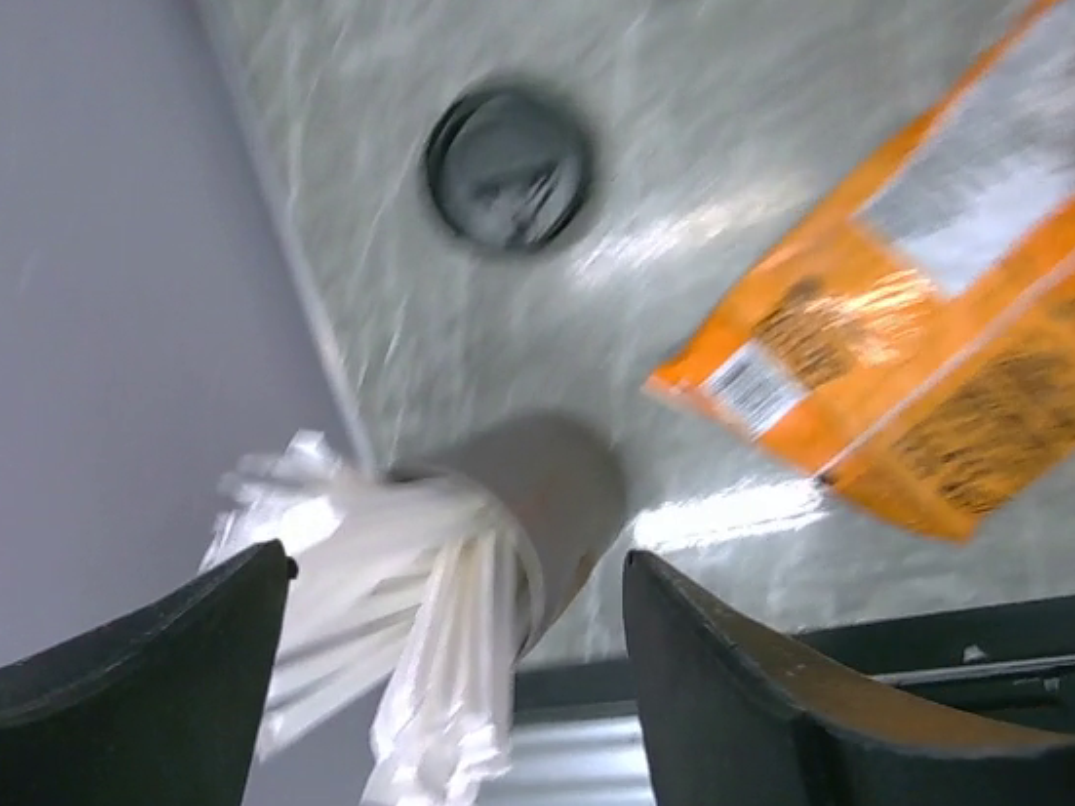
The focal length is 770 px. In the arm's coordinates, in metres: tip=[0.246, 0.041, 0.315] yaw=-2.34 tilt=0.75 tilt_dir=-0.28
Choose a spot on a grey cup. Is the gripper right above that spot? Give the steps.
Grey cup: pixel (545, 492)
Going straight down, the gripper lands at: (687, 388)
Error right in the picture ≈ -0.050 m
Error up in the picture ≈ -0.044 m
Picture right, in the arm's axes = (cos(yaw), sin(yaw)) = (cos(-2.34), sin(-2.34)) = (-0.696, -0.718)
Picture up, in the arm's axes = (-sin(yaw), cos(yaw)) = (0.718, -0.696)
Move = error right × picture right + error up × picture up = -0.050 × (-0.696, -0.718) + (-0.044) × (0.718, -0.696) = (0.003, 0.067) m
Target = tip + move = (0.246, 0.041) + (0.003, 0.067) = (0.249, 0.108) m
Length of the move = √(0.003² + 0.067²) = 0.067 m
Lined up (within 0.02 m)? 0.067 ≥ 0.02, so no
